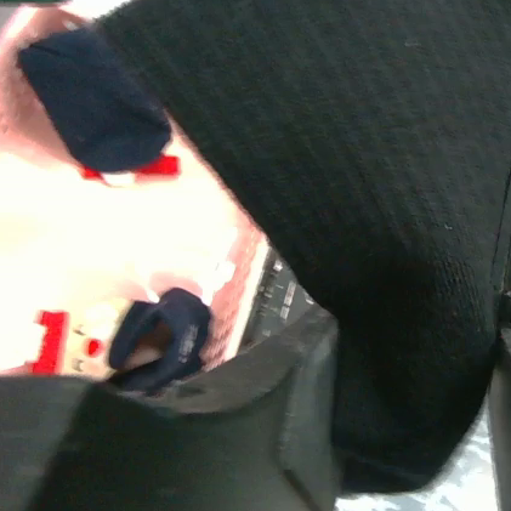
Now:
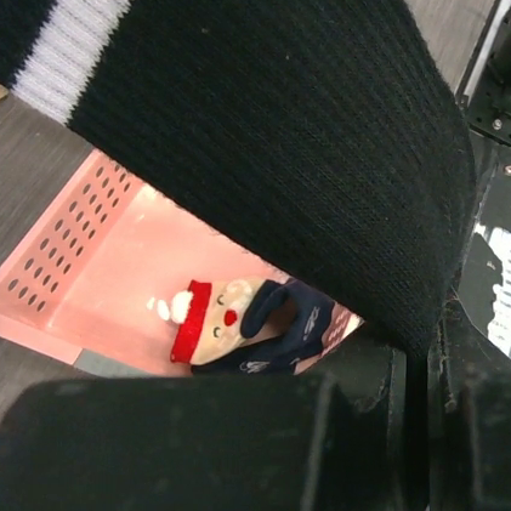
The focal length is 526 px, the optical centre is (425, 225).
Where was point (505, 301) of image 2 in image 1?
hidden
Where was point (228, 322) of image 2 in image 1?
[93, 353]
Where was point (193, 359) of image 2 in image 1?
hidden
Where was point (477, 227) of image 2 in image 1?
hidden
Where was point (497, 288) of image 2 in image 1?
hidden
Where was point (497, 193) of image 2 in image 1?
hidden
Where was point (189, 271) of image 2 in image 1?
[39, 301]
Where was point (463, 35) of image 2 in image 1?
hidden
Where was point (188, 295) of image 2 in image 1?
[40, 328]
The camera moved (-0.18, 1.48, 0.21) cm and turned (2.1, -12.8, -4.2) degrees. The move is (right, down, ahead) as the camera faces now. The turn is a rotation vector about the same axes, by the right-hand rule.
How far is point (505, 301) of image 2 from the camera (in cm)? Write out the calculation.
Match in image 1: hidden, so can't triangulate
Depth by eye ≈ 50.1 cm
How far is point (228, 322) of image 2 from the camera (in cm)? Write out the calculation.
Match in image 1: (93, 353)
Lens distortion: small
With the camera's turn undone = (93, 353) rotated by (-2.1, 12.8, 4.2) degrees = (229, 341)
Parallax in y = 341 - 322 = 19 px
Pixels from centre = 341 - 225 = 116 px
Depth = (focal length · move down - pixels from centre · move ahead) / parallax = (526 · 1.48 - 116 · 0.21) / 19 = (778.48 - 24.36) / 19 = 754.12 / 19 = 39.7 cm
